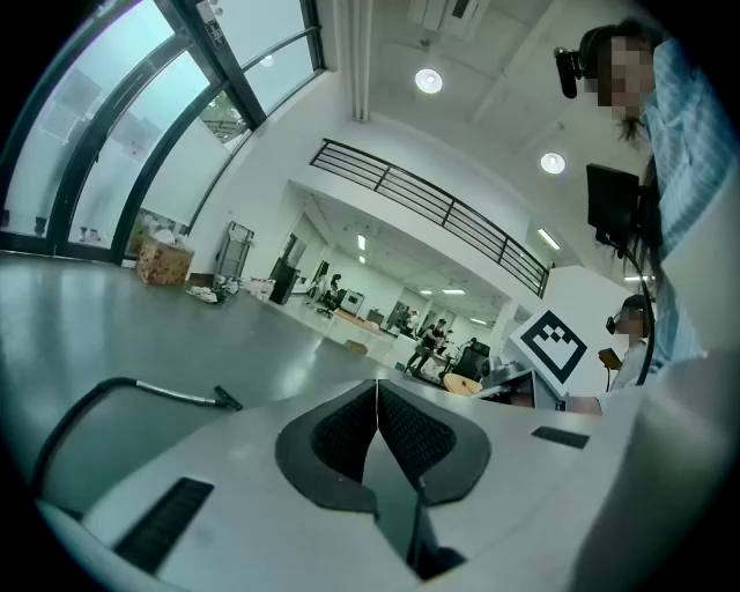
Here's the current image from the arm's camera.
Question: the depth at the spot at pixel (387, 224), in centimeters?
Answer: From the lens, the spot at pixel (387, 224) is about 308.8 cm away.

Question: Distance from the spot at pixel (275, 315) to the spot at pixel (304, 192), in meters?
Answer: Taking depth into account, the spot at pixel (304, 192) and the spot at pixel (275, 315) are 2.864 m apart.

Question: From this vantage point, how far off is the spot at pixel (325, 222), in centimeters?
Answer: The z-distance from the camera to the spot at pixel (325, 222) is 575.2 cm.

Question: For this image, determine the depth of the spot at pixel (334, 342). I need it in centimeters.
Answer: From where the picture was taken, the spot at pixel (334, 342) is about 300.2 cm away.

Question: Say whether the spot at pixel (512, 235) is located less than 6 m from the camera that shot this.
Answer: Yes

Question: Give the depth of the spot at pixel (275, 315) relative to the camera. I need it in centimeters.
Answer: The spot at pixel (275, 315) has a depth from the camera of 276.0 cm.

